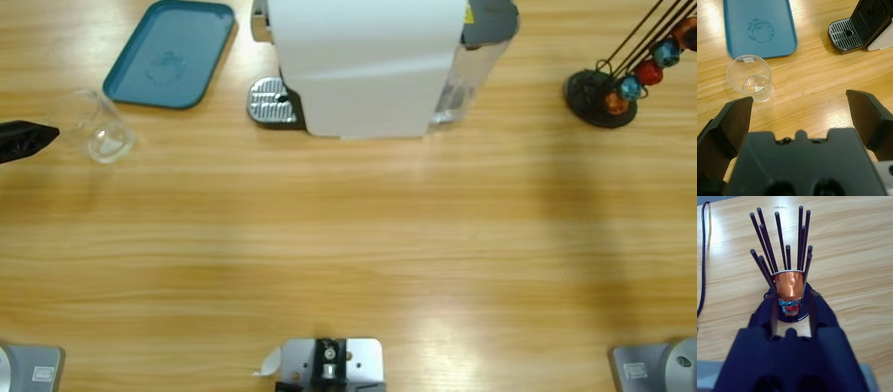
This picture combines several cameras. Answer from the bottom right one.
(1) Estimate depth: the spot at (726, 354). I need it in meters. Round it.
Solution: Its depth is about 0.24 m.
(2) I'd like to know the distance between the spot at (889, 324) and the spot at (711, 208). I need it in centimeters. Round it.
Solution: Looks like 57 cm.
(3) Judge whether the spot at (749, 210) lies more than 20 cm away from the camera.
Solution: Yes.
